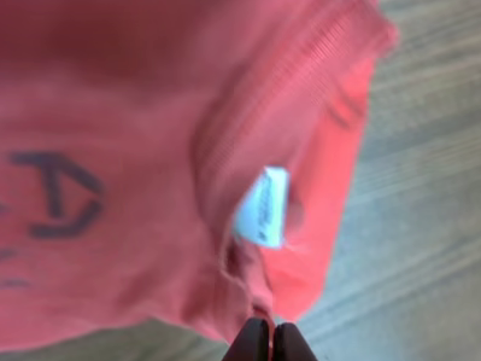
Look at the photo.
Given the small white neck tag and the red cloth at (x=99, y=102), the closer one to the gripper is the small white neck tag.
